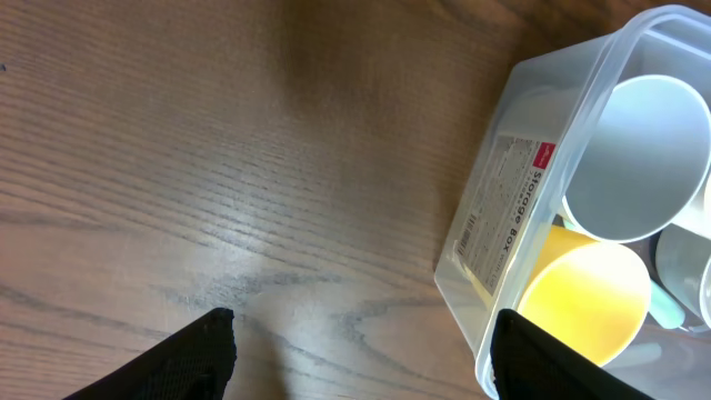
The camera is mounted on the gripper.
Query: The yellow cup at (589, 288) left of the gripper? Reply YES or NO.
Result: NO
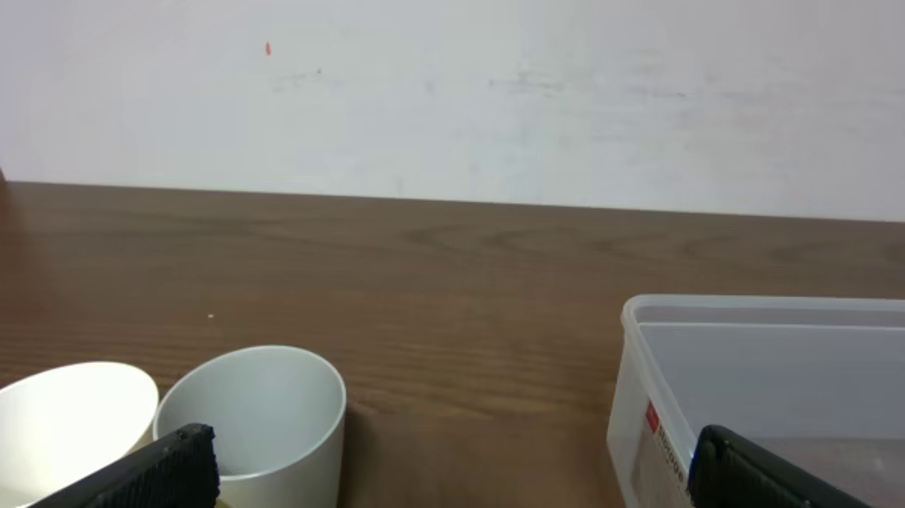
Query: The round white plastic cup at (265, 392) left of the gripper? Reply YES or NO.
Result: YES
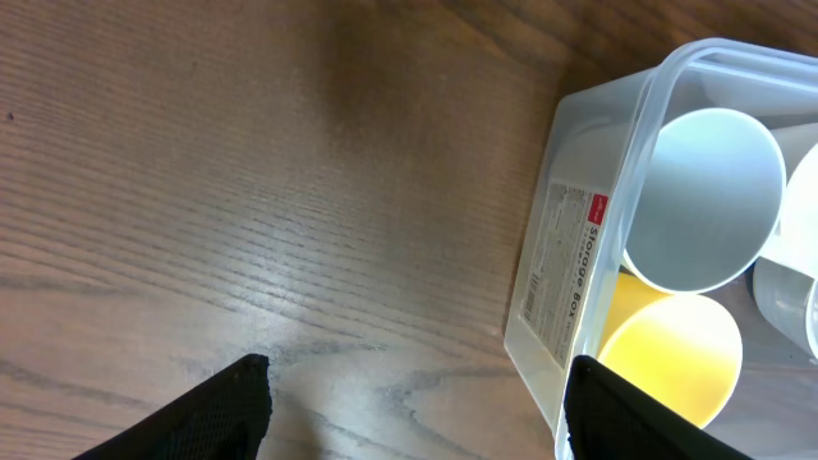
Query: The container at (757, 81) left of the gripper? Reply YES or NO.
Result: NO
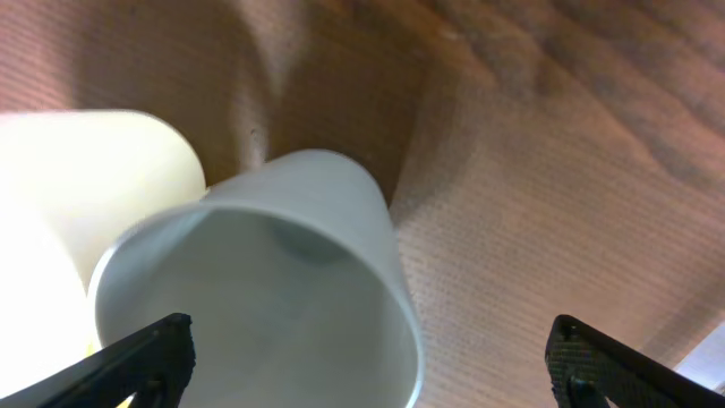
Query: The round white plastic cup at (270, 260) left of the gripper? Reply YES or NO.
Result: YES
